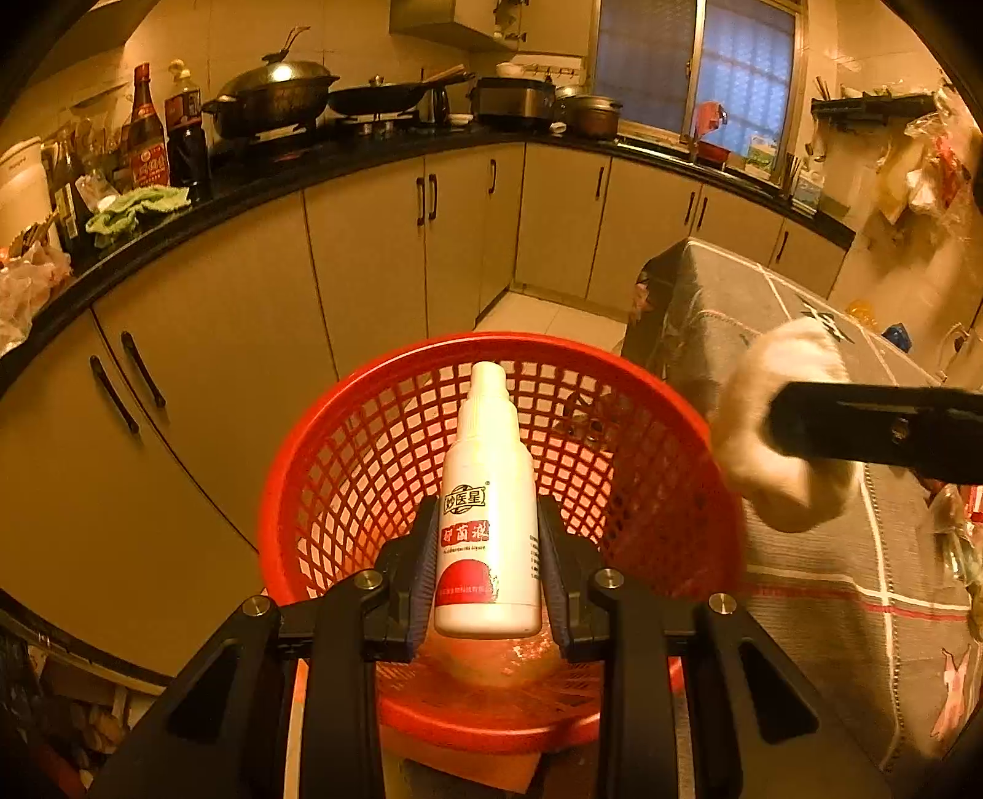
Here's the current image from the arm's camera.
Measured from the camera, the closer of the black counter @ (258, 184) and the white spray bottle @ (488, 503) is the white spray bottle.
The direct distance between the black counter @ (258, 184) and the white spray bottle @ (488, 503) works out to 57 cm.
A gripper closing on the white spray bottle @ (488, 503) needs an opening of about 3 cm.
